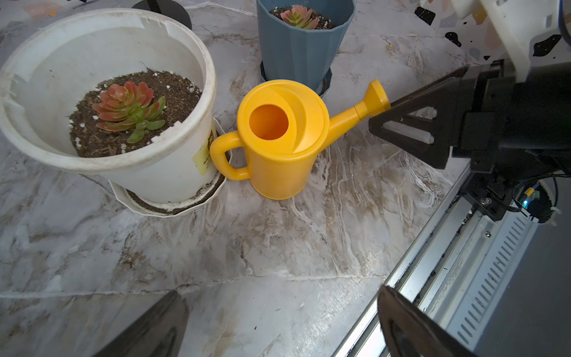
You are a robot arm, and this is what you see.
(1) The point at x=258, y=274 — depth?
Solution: 10.3 in
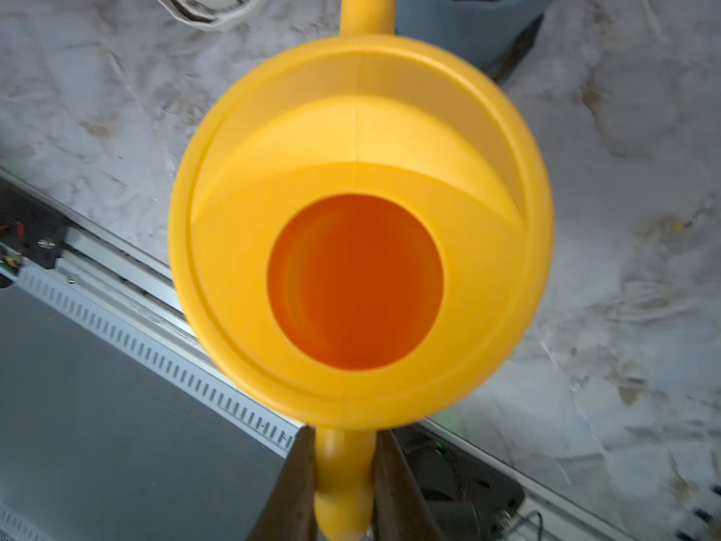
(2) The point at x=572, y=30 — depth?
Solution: 10.7 in
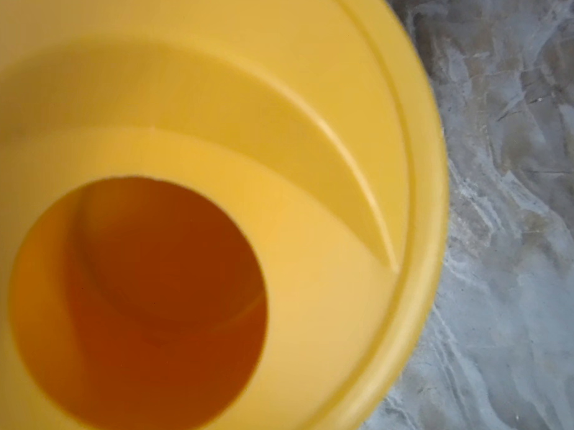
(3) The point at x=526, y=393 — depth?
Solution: 8.2 in
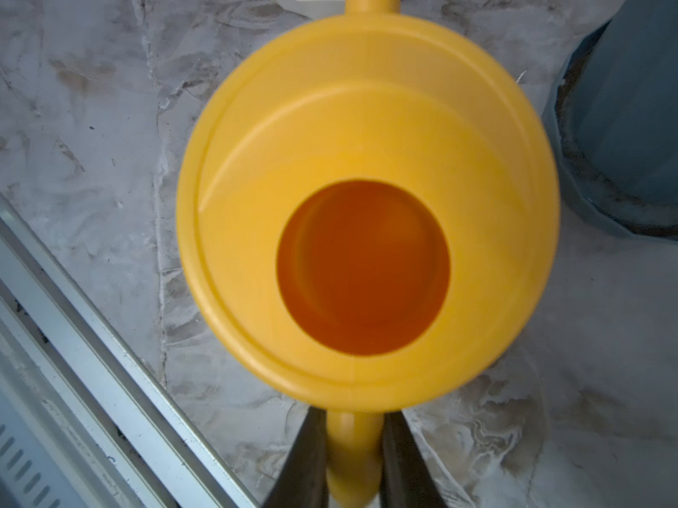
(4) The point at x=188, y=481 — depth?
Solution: 7.9 in
